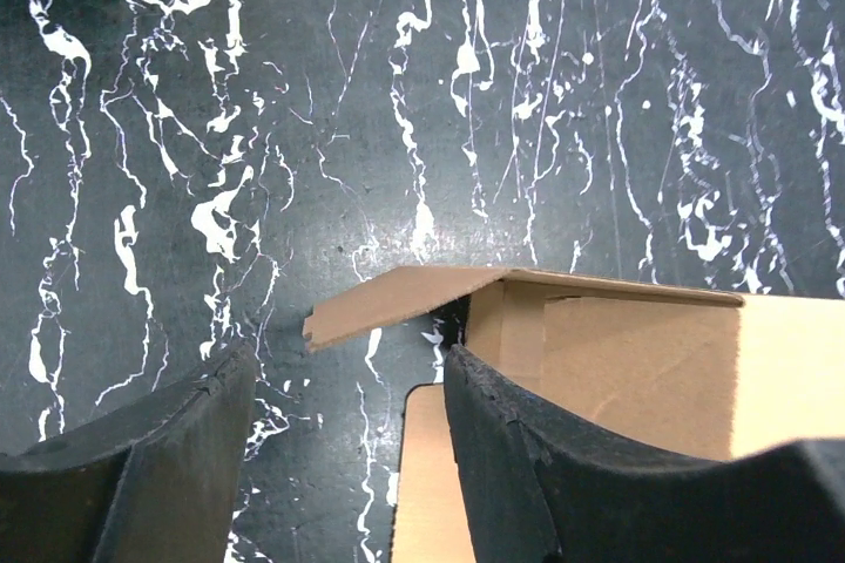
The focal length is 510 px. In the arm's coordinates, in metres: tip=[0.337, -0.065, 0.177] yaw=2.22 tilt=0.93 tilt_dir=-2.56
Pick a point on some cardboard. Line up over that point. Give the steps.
Cardboard: pixel (708, 372)
Where the gripper would land: (327, 329)
Offset right in the picture ≈ 0.102 m
Offset up in the picture ≈ -0.007 m
Picture right, in the arm's axes = (cos(yaw), sin(yaw)) = (cos(2.22), sin(2.22)) = (-0.605, 0.797)
Picture up, in the arm's axes = (-sin(yaw), cos(yaw)) = (-0.797, -0.605)
Move = offset right × picture right + offset up × picture up = 0.102 × (-0.605, 0.797) + (-0.007) × (-0.797, -0.605) = (-0.056, 0.086) m
New position = tip + move = (0.337, -0.065) + (-0.056, 0.086) = (0.281, 0.021) m
Length of the move = √((-0.056)² + 0.086²) = 0.103 m
Lined up before the move (within 0.02 m)? 0.103 ≥ 0.02, so no
